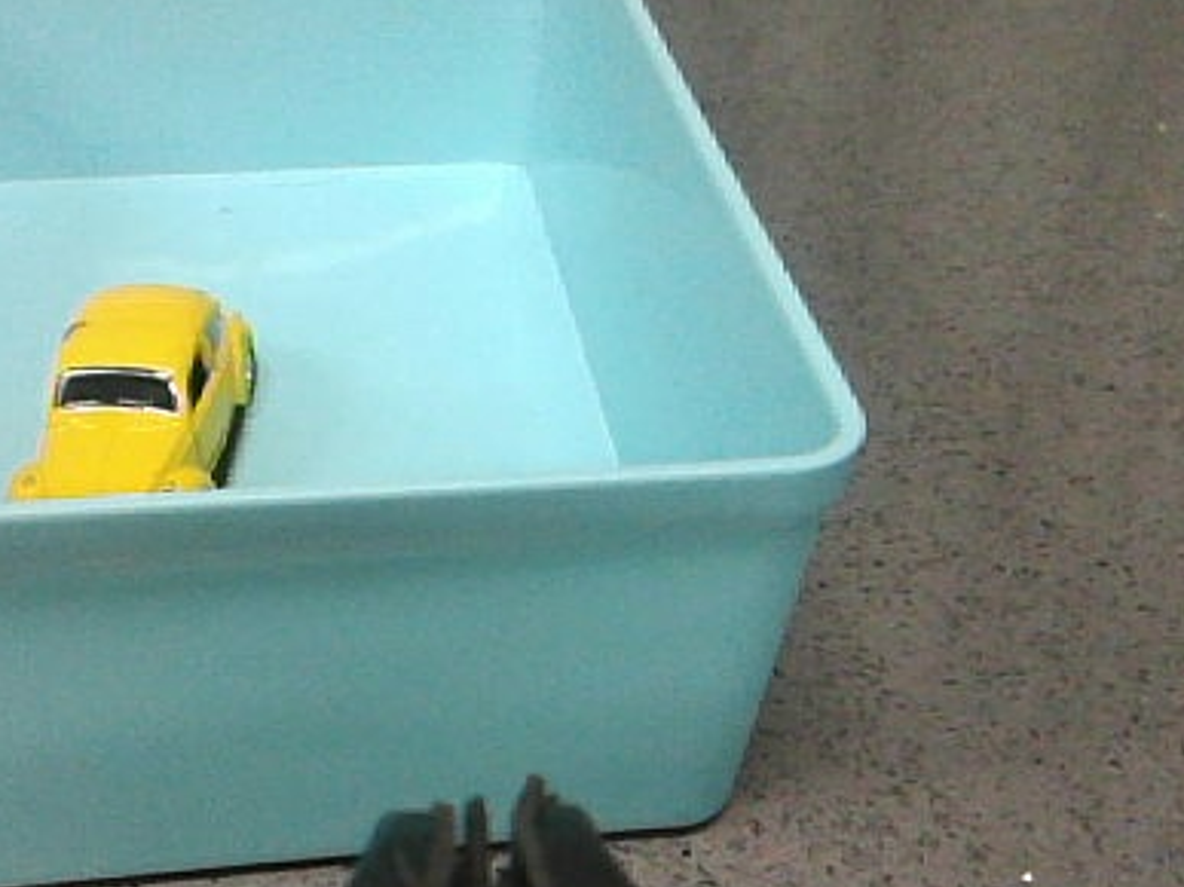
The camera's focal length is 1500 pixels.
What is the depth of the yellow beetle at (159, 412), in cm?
36.9
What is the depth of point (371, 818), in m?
0.293
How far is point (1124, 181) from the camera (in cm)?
53.0
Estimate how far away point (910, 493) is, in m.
0.396
